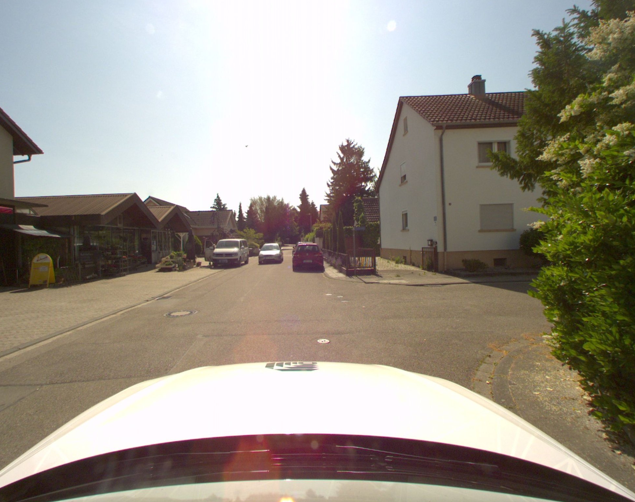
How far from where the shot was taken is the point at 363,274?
571 inches

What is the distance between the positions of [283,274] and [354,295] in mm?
6735

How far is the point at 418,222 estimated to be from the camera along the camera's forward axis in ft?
55.4

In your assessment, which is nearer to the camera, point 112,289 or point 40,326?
point 40,326

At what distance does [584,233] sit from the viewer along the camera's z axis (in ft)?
8.87

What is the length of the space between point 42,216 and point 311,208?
55577 mm

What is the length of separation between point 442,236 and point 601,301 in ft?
41.8

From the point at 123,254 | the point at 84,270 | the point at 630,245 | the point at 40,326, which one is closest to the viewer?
the point at 630,245

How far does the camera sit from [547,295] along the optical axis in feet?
10.8

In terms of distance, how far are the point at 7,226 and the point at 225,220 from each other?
104 feet

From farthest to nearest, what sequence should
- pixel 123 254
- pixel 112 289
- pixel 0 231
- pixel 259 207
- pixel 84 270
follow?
pixel 259 207 > pixel 123 254 > pixel 84 270 > pixel 0 231 > pixel 112 289

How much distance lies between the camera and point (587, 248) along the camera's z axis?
2.65 metres

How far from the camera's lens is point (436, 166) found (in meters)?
14.6

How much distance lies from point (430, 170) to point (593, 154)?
42.3 feet

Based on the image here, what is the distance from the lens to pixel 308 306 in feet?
24.8

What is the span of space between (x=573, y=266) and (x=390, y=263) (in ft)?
53.5

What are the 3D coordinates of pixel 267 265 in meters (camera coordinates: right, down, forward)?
(-3.51, 0.97, 21.17)

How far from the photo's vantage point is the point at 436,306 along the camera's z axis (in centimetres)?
763

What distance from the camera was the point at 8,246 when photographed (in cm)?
1292

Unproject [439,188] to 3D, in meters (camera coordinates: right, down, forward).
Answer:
(5.31, -2.74, 14.63)

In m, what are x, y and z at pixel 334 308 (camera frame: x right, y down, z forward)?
(0.35, 1.28, 7.37)

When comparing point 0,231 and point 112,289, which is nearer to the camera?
point 112,289

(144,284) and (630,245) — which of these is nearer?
(630,245)
